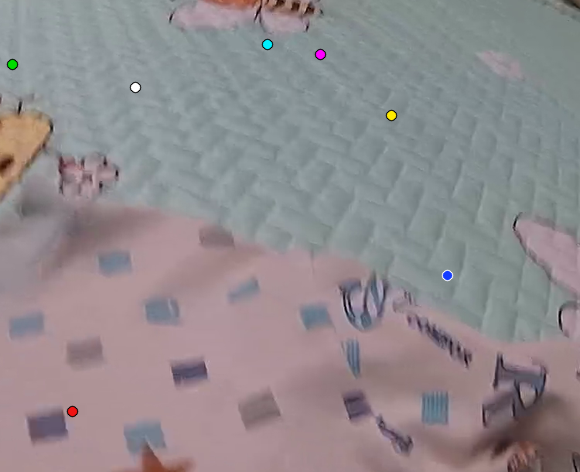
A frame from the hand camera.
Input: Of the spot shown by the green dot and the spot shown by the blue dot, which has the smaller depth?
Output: Going with the spot shown by the blue dot.
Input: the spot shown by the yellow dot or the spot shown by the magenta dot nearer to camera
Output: The spot shown by the yellow dot is in front.
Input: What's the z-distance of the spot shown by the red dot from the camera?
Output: It's 0.177 m away.
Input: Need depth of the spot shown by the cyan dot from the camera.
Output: Its depth is about 0.431 m.
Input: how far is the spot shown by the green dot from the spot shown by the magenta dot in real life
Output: About 0.226 m, straight-line.
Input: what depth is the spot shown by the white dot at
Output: It's about 0.356 m away.
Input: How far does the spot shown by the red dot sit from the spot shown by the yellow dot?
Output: About 0.270 m apart.
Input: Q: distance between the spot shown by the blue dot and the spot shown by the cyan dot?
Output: Around 0.257 m.
